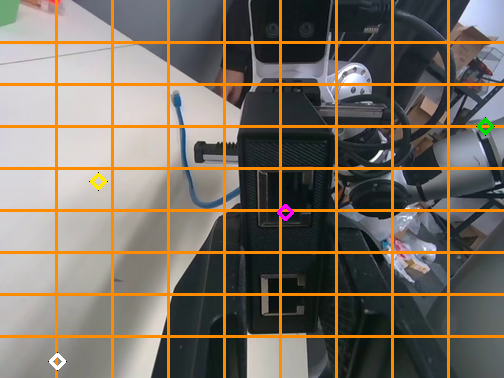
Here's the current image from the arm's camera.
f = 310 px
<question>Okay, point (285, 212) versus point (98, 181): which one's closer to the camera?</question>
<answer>Point (285, 212).</answer>
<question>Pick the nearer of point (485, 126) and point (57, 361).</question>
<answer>Point (57, 361).</answer>
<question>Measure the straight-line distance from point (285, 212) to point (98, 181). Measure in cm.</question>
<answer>Roughly 27.0 cm.</answer>
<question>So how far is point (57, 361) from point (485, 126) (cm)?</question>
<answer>Roughly 40.5 cm.</answer>
